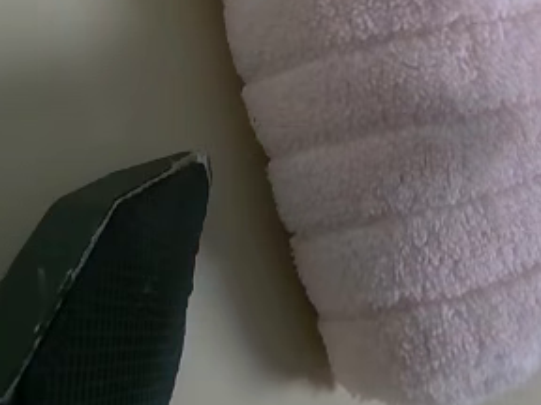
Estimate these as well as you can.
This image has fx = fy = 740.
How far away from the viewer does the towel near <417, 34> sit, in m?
approximately 0.088 m
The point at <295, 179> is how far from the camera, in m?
approximately 0.098 m
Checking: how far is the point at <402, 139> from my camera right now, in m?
approximately 0.090 m
